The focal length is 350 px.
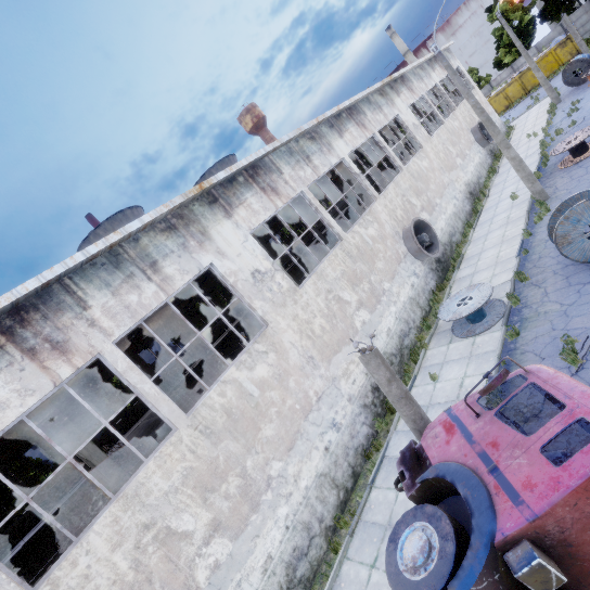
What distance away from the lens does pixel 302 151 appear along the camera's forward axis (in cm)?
1528

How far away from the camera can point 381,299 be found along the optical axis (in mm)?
14674

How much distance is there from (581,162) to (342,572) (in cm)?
2104

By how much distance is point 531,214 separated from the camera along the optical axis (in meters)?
17.3

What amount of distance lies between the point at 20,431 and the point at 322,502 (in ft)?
66.9

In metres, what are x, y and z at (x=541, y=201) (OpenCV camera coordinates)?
(11.07, -4.20, 16.28)

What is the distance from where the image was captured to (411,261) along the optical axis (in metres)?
17.1

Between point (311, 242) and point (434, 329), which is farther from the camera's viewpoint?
point (311, 242)

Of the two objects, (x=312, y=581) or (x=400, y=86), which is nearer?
(x=312, y=581)

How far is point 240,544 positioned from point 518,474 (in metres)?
6.80

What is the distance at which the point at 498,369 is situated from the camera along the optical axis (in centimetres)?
1047

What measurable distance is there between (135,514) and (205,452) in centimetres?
192

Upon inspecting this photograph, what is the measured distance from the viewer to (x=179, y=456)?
8086 mm

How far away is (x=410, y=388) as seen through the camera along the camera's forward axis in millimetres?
12622

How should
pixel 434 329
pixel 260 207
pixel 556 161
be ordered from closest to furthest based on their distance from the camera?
pixel 260 207 < pixel 434 329 < pixel 556 161

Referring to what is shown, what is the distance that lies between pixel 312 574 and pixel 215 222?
10390mm

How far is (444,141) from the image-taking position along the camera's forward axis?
82.3 feet

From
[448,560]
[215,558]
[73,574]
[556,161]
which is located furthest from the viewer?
[556,161]

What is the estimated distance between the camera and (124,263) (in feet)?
29.7

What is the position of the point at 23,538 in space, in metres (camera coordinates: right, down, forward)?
(-15.23, 13.64, 18.34)

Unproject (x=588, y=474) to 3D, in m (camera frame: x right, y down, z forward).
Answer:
(3.07, 1.89, 3.72)

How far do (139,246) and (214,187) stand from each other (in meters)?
3.56
